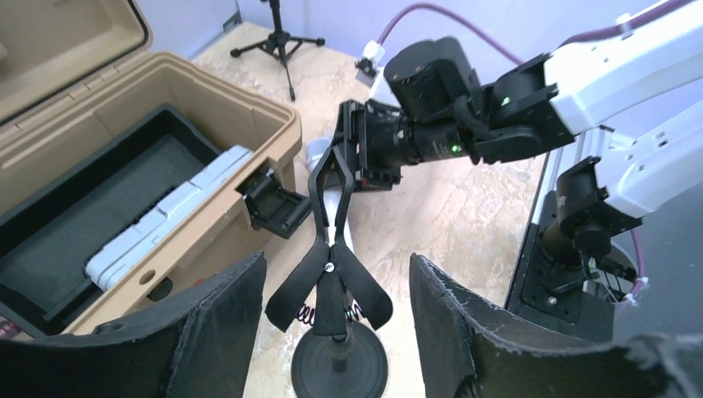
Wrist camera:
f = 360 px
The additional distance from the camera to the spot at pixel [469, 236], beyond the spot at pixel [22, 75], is 13.4cm.
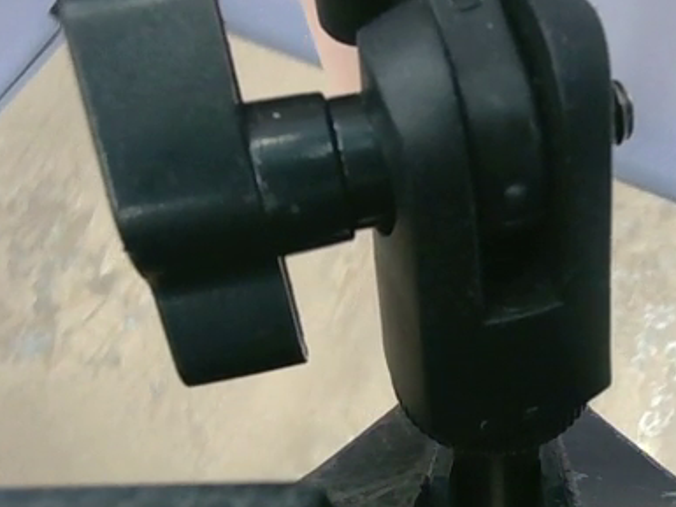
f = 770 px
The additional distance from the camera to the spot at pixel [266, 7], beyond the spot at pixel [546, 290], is 44.8cm.
